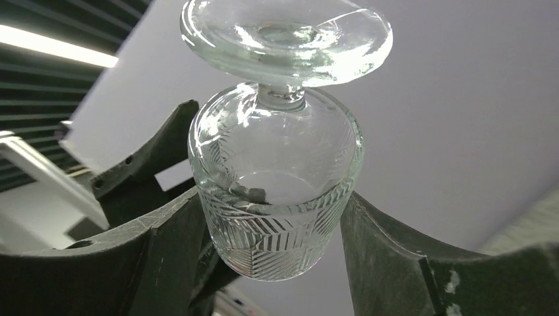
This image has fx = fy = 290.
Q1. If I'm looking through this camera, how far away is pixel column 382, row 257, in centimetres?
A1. 7.9cm

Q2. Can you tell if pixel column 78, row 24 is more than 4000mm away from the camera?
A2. Nope

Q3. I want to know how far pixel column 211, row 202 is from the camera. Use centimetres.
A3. 10.9cm

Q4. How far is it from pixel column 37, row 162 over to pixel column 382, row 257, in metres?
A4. 0.763m

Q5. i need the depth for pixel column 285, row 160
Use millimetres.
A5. 107mm

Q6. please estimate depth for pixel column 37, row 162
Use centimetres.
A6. 60.3cm

